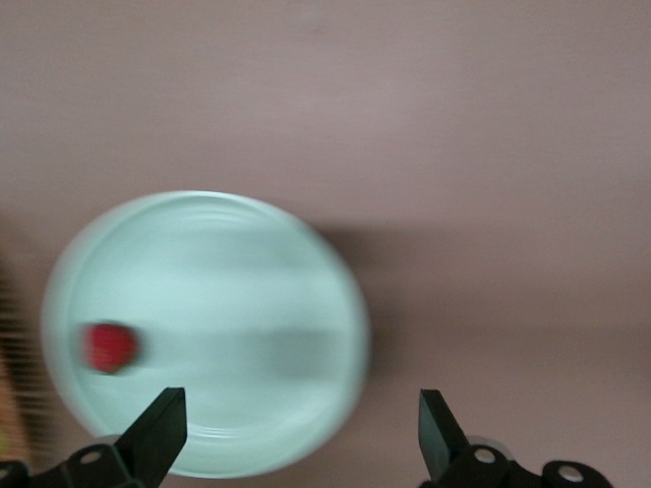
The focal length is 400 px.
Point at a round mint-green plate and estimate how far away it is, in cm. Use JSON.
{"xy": [255, 254], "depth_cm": 26.5}
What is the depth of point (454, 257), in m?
0.27
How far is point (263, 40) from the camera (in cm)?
24.3
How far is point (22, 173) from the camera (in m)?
0.26
